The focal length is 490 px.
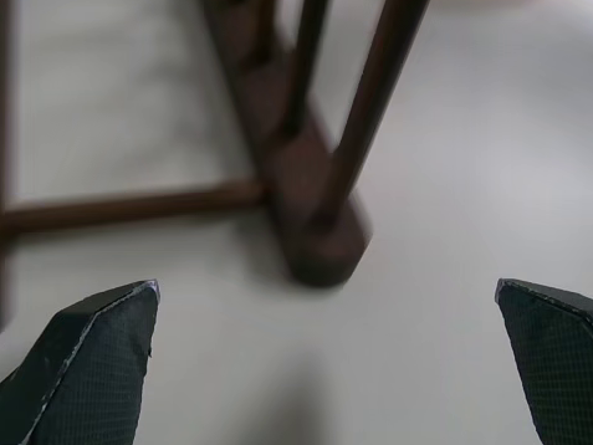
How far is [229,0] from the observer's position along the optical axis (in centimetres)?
21.3

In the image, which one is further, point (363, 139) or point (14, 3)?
point (14, 3)

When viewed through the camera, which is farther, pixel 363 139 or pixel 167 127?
pixel 167 127

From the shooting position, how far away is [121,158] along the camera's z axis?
164 millimetres

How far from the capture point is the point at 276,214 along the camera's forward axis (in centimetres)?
15.7

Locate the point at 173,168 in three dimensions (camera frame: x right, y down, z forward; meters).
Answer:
(-0.042, -0.018, 0.166)

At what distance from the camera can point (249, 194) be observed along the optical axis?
0.528 ft

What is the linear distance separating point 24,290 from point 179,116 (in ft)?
0.276

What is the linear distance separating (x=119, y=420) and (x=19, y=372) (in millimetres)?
20

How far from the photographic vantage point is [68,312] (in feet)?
0.242

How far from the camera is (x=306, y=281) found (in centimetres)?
14.7

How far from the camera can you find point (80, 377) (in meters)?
0.066

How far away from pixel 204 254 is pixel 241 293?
0.017 meters

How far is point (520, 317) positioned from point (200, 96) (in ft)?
0.466

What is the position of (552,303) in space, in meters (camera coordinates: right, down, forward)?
(0.043, 0.014, 0.083)

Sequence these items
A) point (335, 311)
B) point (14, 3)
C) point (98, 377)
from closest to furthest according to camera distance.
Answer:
point (98, 377), point (335, 311), point (14, 3)

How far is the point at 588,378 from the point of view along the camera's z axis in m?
0.071

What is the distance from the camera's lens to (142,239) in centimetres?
14.5

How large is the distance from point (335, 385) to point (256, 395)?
0.021m

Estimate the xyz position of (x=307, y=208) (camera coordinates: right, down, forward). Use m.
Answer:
(0.003, -0.004, 0.152)

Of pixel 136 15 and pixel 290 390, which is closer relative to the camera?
pixel 290 390

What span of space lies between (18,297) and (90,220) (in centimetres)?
3.0

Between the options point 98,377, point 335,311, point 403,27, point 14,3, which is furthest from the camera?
point 14,3
